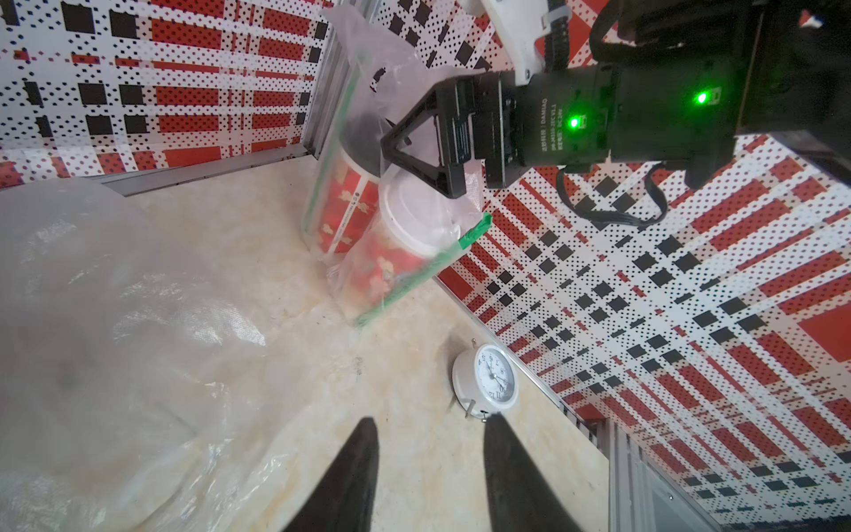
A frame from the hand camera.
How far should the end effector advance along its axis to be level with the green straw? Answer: around 8.1 inches
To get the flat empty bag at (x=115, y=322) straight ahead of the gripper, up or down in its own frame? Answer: down
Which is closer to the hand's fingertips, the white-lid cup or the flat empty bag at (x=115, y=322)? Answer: the white-lid cup
